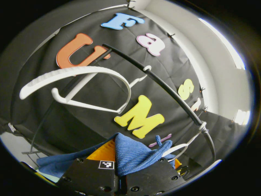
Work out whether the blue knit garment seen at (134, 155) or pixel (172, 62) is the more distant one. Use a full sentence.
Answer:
Of the blue knit garment seen at (134, 155) and pixel (172, 62), the one sitting further away is pixel (172, 62).
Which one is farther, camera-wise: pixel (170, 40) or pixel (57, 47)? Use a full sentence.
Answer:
Between pixel (57, 47) and pixel (170, 40), the one that lies farther from the camera is pixel (170, 40).
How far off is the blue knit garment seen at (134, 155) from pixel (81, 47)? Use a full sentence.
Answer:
The segment joining pixel (81, 47) and the blue knit garment seen at (134, 155) has a length of 56.4 cm.
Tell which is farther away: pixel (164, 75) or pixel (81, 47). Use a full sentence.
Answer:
Of pixel (164, 75) and pixel (81, 47), the camera is farther from pixel (164, 75).
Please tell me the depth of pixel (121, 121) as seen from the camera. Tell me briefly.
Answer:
Along the camera's viewing axis, pixel (121, 121) is 50.1 cm out.
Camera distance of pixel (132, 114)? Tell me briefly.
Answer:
Pixel (132, 114) has a depth from the camera of 51.4 cm.
